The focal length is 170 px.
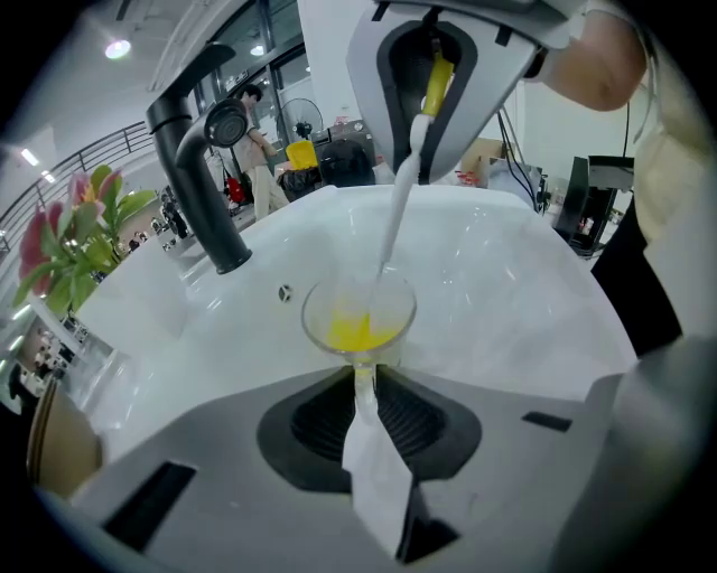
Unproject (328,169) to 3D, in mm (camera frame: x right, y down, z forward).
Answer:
(-319, -1146, 1466)

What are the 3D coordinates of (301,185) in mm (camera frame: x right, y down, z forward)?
(-649, -1098, 1640)

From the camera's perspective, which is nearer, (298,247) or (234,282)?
(234,282)

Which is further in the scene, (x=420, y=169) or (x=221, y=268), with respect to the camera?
(x=221, y=268)

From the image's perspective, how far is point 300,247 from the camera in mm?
188

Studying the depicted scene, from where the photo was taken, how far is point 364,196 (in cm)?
28.9

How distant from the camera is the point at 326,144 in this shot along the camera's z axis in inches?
50.46

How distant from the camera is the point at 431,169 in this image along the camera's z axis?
0.244 ft

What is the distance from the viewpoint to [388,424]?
0.267 feet

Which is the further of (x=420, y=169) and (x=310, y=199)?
(x=310, y=199)

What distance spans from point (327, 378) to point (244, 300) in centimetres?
10.3

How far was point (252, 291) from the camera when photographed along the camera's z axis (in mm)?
140

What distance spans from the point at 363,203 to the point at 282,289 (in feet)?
0.650

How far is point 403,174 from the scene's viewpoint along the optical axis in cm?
7.4

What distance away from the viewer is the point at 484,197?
0.224 meters

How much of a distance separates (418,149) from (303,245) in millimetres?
157

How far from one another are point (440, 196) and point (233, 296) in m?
0.310

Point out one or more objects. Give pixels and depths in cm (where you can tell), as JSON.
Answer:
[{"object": "cup", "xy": [359, 319]}, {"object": "small drain", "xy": [287, 293], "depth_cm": 15.5}]
